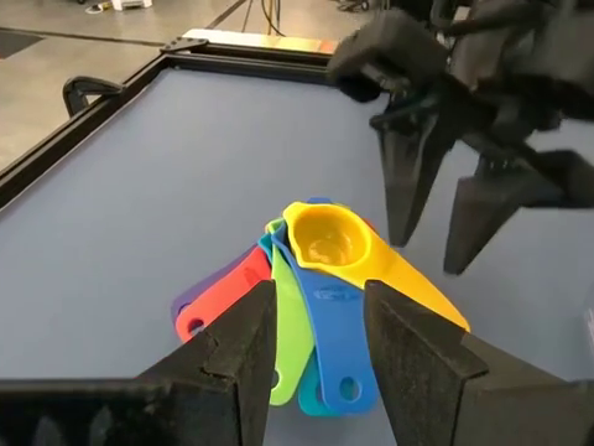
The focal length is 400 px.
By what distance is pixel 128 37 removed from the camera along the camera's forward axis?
340.6cm

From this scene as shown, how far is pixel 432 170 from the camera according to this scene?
8.62 inches

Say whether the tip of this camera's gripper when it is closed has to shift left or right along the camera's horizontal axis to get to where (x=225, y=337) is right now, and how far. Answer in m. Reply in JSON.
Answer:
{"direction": "left", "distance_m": 0.019}

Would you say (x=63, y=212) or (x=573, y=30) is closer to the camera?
(x=573, y=30)

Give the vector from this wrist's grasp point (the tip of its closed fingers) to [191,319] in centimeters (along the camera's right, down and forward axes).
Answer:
(-7.0, 3.7, 12.8)

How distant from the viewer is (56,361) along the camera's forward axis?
0.27 meters

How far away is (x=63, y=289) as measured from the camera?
0.31 meters

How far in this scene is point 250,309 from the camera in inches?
3.35

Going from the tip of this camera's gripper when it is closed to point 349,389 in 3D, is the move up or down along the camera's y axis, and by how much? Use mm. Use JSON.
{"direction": "down", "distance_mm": 66}

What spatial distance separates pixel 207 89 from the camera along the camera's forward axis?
597 mm

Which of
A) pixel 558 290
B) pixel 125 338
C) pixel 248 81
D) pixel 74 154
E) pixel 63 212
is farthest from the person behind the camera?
pixel 248 81

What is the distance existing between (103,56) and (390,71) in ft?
11.54

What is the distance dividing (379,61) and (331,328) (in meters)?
0.14

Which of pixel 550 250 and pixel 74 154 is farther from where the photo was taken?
pixel 74 154

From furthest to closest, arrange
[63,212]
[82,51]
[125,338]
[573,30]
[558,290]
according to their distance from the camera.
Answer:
[82,51]
[63,212]
[558,290]
[125,338]
[573,30]

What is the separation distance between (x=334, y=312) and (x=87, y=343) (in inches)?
7.15

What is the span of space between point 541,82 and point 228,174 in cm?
31.1

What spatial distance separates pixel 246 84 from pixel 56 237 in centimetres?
36.6

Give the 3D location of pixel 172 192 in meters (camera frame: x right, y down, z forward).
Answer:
(-0.129, -0.031, 0.412)

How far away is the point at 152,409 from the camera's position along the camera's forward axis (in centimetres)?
3.5

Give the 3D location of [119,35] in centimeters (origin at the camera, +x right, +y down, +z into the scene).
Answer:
(-155.9, -164.3, 345.5)

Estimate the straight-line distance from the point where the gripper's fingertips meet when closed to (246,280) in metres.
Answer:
0.14

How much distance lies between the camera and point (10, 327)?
0.936ft

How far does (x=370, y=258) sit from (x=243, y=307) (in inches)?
6.79

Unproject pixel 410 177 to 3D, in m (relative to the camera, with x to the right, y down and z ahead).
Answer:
(0.062, -0.025, 0.223)

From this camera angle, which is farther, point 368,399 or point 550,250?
point 550,250

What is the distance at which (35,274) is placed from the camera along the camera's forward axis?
0.32m
